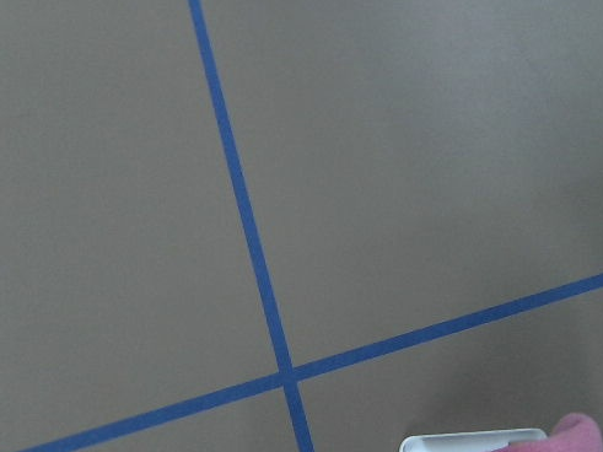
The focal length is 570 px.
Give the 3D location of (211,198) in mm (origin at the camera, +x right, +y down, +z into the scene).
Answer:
(-69, -22, 449)

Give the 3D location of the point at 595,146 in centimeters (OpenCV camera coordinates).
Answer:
(25.4, -6.9, 48.0)

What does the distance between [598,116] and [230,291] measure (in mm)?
353

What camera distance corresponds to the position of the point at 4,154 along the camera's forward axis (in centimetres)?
45.2

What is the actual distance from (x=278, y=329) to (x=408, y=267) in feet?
0.361

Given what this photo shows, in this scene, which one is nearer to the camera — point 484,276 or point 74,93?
point 484,276

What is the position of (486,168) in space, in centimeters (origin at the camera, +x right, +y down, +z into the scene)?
(15.5, -4.8, 46.8)

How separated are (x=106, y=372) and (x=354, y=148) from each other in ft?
0.822

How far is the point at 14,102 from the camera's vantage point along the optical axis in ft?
1.531

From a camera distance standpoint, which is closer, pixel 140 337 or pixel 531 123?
pixel 140 337

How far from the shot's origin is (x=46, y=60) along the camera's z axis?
1.574 feet

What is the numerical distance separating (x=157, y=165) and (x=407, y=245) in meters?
0.205

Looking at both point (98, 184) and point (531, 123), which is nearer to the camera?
point (98, 184)

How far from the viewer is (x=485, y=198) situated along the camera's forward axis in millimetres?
460

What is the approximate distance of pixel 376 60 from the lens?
1.627 feet

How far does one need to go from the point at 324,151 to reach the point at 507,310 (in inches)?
7.49

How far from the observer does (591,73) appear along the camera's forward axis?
504 mm

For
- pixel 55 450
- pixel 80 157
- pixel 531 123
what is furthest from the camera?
pixel 531 123

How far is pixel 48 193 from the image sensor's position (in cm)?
44.3

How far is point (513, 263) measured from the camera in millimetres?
443

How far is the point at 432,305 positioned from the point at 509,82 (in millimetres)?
216

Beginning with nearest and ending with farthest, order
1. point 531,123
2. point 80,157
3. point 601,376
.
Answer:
point 601,376 < point 80,157 < point 531,123

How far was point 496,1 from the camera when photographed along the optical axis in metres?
0.523
